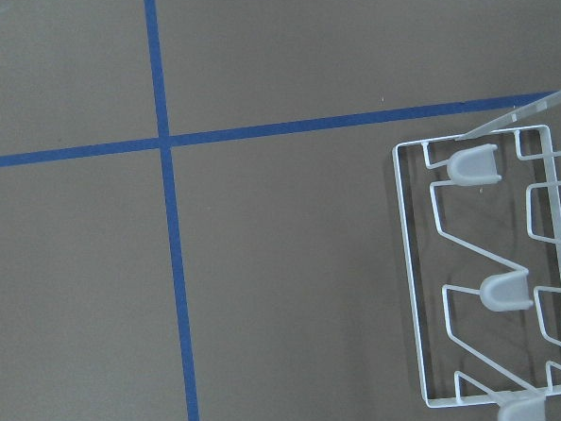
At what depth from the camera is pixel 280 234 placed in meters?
0.393

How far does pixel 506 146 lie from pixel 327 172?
0.517 feet

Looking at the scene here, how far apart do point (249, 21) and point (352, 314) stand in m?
0.280

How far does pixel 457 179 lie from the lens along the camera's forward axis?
0.229 m

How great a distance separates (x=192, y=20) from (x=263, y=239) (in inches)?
8.26

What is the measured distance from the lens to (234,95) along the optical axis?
1.301 feet

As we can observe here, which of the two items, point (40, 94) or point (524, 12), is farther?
point (40, 94)

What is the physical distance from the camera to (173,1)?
401mm

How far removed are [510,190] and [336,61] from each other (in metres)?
0.190

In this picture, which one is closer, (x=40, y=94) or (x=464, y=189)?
(x=464, y=189)

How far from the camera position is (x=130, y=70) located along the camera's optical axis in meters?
0.403

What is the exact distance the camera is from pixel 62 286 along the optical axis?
406 millimetres

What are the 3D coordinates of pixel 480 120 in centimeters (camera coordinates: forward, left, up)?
(38.2, -17.6, 7.9)

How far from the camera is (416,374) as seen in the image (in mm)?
386

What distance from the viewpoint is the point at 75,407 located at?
40.4 centimetres

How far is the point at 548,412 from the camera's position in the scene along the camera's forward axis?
38.0 centimetres

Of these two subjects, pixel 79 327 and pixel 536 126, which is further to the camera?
pixel 79 327

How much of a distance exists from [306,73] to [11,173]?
0.943 feet

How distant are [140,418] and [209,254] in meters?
0.162

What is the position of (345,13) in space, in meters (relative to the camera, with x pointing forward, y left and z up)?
(0.390, -0.058, 0.176)

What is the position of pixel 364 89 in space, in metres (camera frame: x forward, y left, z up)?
(0.389, -0.074, 0.108)
